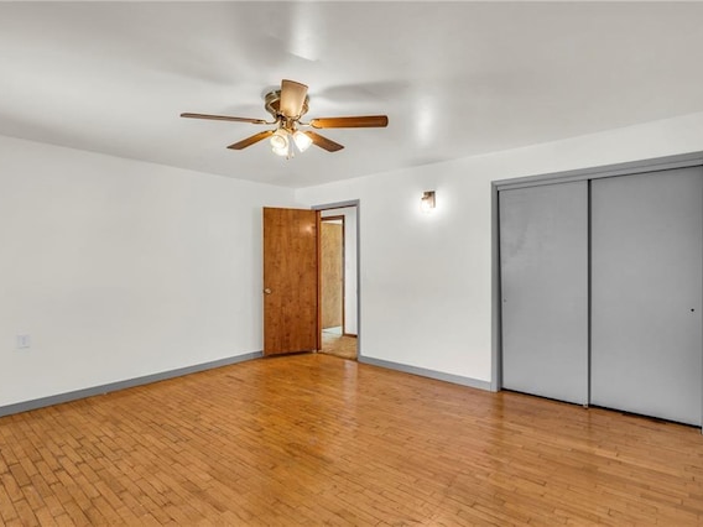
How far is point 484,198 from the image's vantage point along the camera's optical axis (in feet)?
13.9

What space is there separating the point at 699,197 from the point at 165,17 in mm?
3962

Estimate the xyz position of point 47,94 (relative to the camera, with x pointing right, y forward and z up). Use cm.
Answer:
(-203, 257, 113)

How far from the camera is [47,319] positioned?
3679 mm

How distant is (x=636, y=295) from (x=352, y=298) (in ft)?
14.4

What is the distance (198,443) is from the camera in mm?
2933

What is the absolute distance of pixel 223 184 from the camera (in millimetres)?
5151

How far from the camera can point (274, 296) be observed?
5.55m

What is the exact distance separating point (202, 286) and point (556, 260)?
13.2 feet

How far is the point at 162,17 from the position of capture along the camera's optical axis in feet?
5.86

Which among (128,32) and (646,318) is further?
(646,318)

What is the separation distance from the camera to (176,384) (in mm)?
4380

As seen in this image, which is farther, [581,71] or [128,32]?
[581,71]

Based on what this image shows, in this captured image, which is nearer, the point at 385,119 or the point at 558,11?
the point at 558,11

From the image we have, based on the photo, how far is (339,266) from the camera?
8027mm

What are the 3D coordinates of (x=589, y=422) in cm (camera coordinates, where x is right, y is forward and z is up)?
(201, 342, -135)

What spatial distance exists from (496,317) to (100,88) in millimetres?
3929

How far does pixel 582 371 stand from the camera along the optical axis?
376 cm

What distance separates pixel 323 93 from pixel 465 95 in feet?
3.18

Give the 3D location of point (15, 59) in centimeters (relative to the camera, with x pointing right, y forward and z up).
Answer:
(-185, 212, 112)

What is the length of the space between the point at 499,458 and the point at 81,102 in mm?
3817

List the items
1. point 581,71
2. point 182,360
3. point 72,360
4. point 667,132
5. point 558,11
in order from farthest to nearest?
1. point 182,360
2. point 72,360
3. point 667,132
4. point 581,71
5. point 558,11

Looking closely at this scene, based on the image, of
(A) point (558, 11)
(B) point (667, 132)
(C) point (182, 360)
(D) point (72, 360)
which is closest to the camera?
(A) point (558, 11)
